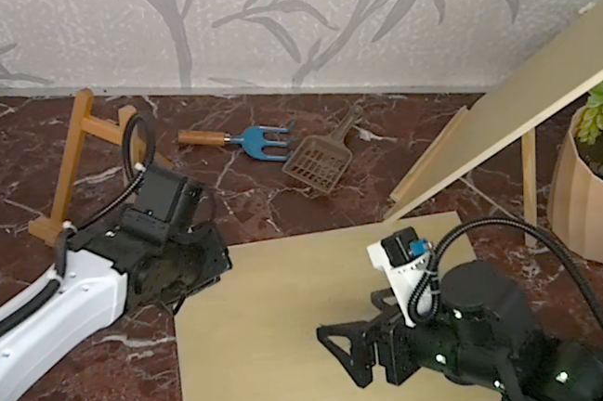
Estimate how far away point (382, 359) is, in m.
0.685
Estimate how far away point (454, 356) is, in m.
0.654
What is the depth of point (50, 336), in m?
0.524
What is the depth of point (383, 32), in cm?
118.5
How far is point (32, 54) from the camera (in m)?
1.209
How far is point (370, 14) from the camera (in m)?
1.152
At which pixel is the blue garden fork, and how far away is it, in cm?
(255, 139), 116.0 cm
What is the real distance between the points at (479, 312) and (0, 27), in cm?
92.2
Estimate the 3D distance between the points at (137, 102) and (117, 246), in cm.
63.0
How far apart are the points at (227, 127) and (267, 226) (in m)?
0.217
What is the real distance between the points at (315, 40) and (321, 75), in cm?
8.0
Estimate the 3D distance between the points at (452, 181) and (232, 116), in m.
0.488
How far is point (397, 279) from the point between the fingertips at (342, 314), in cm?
10.7
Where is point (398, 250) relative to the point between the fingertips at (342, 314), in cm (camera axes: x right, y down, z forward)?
4.5, -8.6, -9.6
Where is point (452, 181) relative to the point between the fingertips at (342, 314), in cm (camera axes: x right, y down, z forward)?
13.6, -14.8, 4.6
